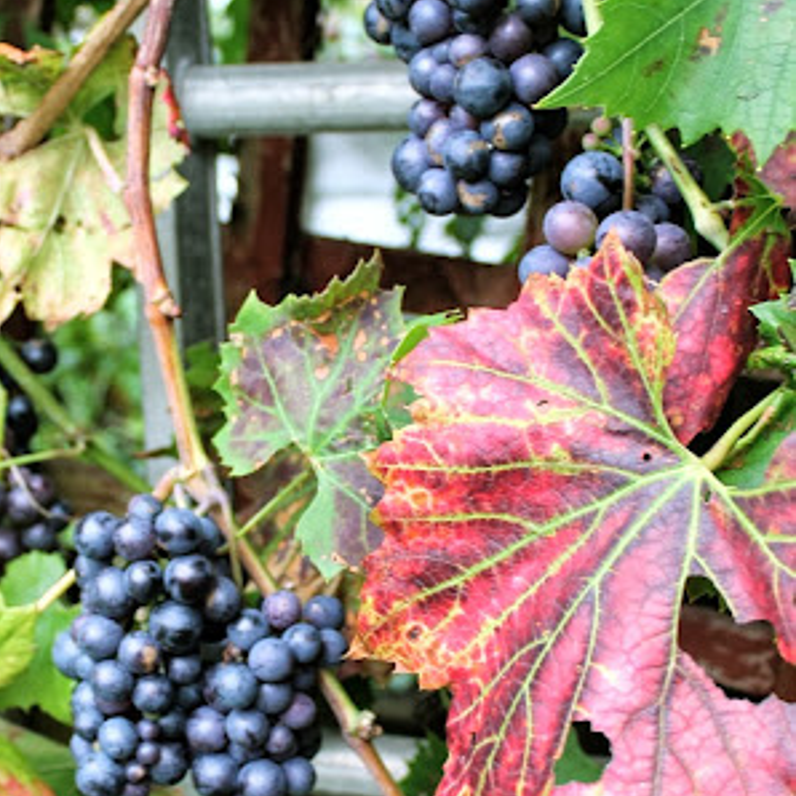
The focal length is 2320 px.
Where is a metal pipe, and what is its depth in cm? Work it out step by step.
Pixel: (295, 97)
Endpoints: (180, 102), (412, 94)
Apparent size = √((412 − 180)² + (102 − 94)²) = 232 px
True size ≈ 9.5 cm
Depth = focal length × true size / apparent size = 2320 × 9.5 / 232 = 95.0 cm
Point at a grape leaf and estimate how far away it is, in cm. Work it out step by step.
Pixel: (313, 402)
Endpoints: (311, 297), (327, 575)
Apparent size = √((327 − 311)² + (575 − 297)²) = 278 px
True size ≈ 9.7 cm
Depth = focal length × true size / apparent size = 2320 × 9.7 / 278 = 80.9 cm
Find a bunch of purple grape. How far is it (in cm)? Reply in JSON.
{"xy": [474, 36], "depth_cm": 75.7}
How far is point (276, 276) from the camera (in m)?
1.118
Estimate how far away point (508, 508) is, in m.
0.691
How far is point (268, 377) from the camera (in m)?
0.815
